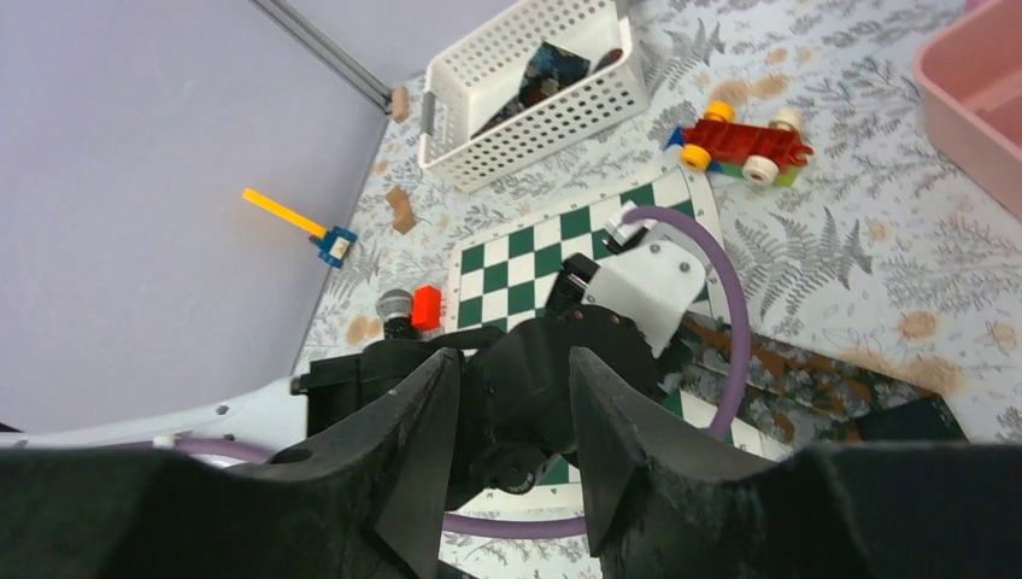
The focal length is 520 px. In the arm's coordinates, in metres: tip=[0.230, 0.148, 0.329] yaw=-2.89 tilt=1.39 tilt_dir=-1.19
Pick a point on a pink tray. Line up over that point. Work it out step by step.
Pink tray: at (970, 59)
Spot straight below the gripper: (767, 483)
Error right in the picture ~ 0.205 m
Error up in the picture ~ 0.268 m
Picture right, in the arm's axes = (cos(yaw), sin(yaw)) = (cos(-2.89), sin(-2.89)) = (-0.969, -0.249)
Picture up, in the arm's axes = (-sin(yaw), cos(yaw)) = (0.249, -0.969)
Move = error right * picture right + error up * picture up = 0.205 * (-0.969, -0.249) + 0.268 * (0.249, -0.969) = (-0.132, -0.311) m
Target = tip + move = (0.230, 0.148) + (-0.132, -0.311) = (0.098, -0.163) m
Distance to move = sqrt((-0.132)**2 + (-0.311)**2) = 0.338 m
Already lined up (within 0.02 m)? 0.338 >= 0.02, so no
